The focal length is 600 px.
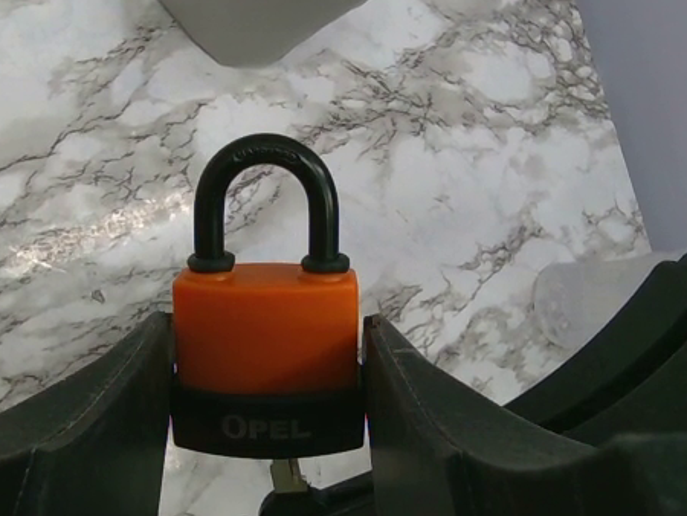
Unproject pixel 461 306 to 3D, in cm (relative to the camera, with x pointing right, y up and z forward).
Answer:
(8.1, -3.3, 42.1)

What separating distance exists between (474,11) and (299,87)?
0.189 m

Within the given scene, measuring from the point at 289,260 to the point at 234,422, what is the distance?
0.691 ft

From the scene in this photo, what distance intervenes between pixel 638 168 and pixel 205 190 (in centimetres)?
57.2

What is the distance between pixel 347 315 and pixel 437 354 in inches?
11.00

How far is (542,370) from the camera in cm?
46.5

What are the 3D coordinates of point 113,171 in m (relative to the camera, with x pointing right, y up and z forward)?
(-0.113, 0.043, 0.286)

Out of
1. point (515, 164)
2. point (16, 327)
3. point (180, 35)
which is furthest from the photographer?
point (515, 164)

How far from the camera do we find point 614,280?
0.427 metres

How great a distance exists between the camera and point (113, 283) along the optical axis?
11.01 inches

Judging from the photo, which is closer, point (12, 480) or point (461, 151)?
point (12, 480)

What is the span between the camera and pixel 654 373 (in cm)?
13.5

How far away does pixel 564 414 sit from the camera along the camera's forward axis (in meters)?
0.148

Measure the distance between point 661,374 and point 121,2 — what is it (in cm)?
29.2

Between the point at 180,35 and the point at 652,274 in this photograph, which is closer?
the point at 652,274

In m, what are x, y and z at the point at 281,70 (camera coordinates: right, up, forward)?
(-0.037, 0.112, 0.354)

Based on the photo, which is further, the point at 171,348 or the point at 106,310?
the point at 106,310

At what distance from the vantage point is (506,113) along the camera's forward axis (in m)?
0.477

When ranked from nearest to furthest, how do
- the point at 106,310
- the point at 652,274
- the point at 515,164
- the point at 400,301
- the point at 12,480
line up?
the point at 12,480, the point at 652,274, the point at 106,310, the point at 400,301, the point at 515,164

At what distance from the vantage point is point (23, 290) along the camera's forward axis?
25.5cm

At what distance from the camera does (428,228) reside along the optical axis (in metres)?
0.411

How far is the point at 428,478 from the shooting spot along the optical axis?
7.3 cm

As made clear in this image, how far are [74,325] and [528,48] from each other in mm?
422
